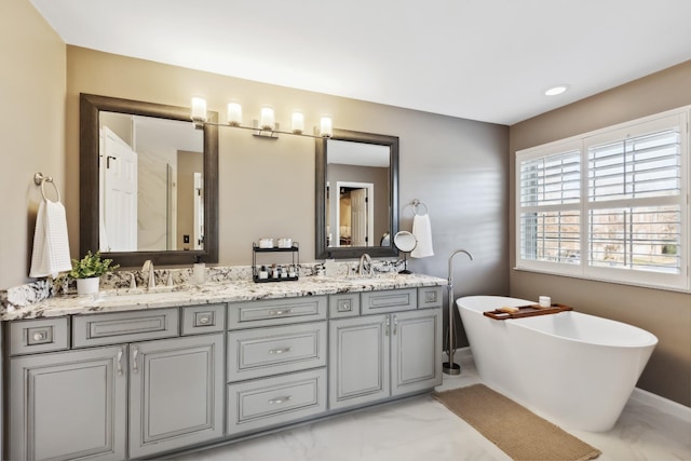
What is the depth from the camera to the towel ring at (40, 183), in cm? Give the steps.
Edge pixels: (38, 171), (57, 202)
Physical span across the line of sight ≈ 19.5 cm
Apparent span = √((57 − 38)² + (202 − 171)²) = 36 px
Focal length ≈ 330 px
Depth = focal length × physical span / apparent span = 330 × 19.5 / 36 = 178.8 cm
